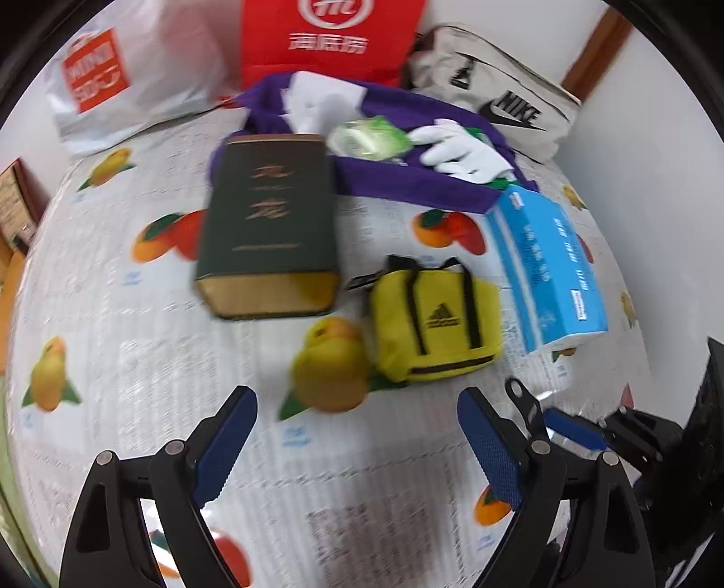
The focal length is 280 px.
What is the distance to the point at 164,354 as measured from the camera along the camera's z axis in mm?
152

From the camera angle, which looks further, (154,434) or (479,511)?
(479,511)

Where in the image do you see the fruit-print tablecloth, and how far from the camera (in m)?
(135, 362), 0.144 m

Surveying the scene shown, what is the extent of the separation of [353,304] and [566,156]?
2.447ft

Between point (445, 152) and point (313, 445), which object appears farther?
point (445, 152)

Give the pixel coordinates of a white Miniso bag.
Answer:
[135,73]

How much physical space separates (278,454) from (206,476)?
93 mm

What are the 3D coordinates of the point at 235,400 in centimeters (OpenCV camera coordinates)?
(-4.6, 3.2, 9.4)

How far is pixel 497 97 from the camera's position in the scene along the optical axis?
294 mm

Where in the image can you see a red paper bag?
[330, 40]

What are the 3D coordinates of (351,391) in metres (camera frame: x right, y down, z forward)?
(-0.004, 0.049, 0.173)

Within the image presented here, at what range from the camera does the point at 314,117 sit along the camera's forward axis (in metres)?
0.222

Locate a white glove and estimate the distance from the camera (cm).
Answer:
(457, 149), 26.0 cm

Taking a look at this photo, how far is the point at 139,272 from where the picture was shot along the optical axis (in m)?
0.167

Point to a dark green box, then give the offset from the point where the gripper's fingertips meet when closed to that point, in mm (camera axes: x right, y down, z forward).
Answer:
(271, 225), offset (-44, -80, 2)

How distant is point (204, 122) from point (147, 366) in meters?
0.291

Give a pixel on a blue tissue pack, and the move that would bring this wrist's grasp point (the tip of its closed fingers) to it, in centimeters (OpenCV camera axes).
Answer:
[543, 262], offset (15.6, -7.8, 6.2)

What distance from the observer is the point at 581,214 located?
36.8 centimetres

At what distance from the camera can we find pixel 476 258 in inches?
9.55

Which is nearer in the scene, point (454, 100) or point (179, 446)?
point (179, 446)

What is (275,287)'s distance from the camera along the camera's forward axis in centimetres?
13.9

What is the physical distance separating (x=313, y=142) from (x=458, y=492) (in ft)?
0.876

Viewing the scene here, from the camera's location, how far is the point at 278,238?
0.131 metres
